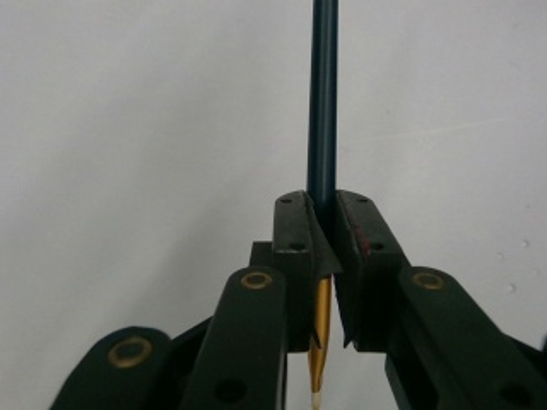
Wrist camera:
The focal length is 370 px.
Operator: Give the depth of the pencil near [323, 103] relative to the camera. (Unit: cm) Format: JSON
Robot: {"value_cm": 8.8}
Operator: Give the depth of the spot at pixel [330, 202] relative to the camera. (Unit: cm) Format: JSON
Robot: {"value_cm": 9.0}
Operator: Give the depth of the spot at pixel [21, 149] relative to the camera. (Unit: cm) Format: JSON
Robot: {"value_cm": 16.6}
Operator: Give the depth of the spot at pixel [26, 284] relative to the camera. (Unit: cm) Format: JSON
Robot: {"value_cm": 15.8}
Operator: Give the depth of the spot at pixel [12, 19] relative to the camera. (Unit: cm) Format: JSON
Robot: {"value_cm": 17.4}
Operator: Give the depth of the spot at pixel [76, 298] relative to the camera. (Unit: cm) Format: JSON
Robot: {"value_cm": 15.8}
